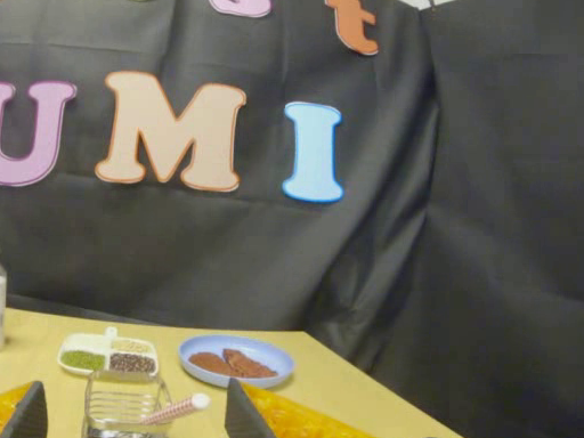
<question>Can you tell me whether the point at column 366, row 21 or the point at column 45, row 382 is closer to the camera?</question>
<answer>point at column 45, row 382</answer>
<question>Can you tell me whether the pink handle at column 176, row 410 or the point at column 160, row 179 is closer to the camera?</question>
<answer>pink handle at column 176, row 410</answer>
<question>Can you tell me whether the point at column 380, row 183 or the point at column 61, row 127 is closer to the camera?</question>
<answer>point at column 61, row 127</answer>
